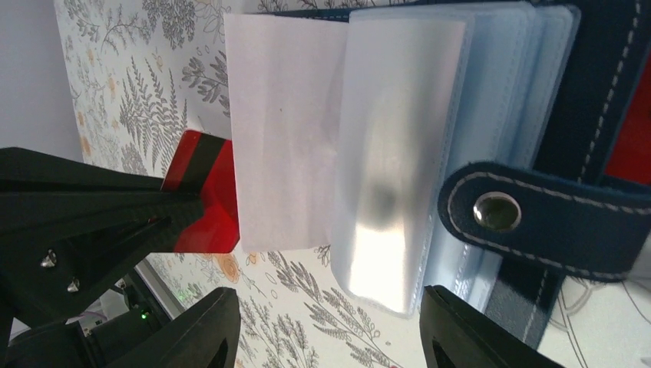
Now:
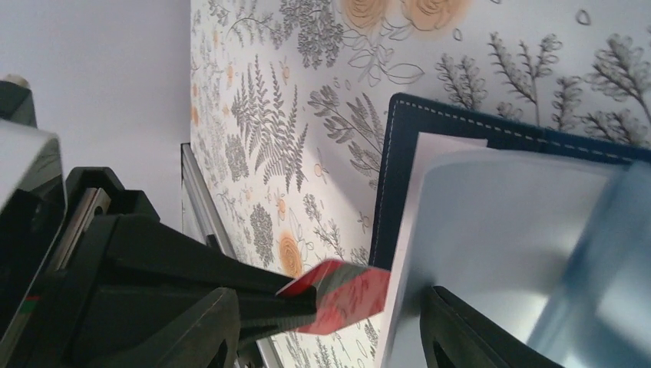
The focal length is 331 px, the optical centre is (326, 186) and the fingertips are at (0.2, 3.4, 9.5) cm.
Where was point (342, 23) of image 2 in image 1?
[191, 0]
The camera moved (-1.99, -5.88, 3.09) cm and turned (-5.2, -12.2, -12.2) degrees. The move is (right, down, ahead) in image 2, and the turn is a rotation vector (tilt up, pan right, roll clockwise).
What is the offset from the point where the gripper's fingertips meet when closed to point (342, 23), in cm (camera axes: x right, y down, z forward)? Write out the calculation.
In image 1: (191, 0)
Lens distortion: small
Without the rotation = (191, 0) rotated by (5.2, 12.2, 12.2) degrees = (307, -49)
Disparity in y = -49 - 23 = -72 px
Pixels from centre = -49 - 186 = -235 px
Depth = (focal length × move down - pixels from centre × move ahead) / disparity = (331 × (-5.88) - (-235) × 3.09) / (-72) = (-1946.28 - (-726.15)) / (-72) = -1220.13 / (-72) = 16.9 cm
Right of the camera = (x - centre x) × depth / focal length = (342 - 326) × 16.9 / 331 = 0.8 cm
Down from the camera = (y - centre y) × depth / focal length = (23 - 186) × 16.9 / 331 = -8.3 cm
From the fingertips = (right, down, depth) - fingertips = (0.8, -8.3, 16.9) - (0.2, 3.4, 9.5) = (0.6, -11.7, 7.4) cm
If I closed now, would that point be between the fingertips? no
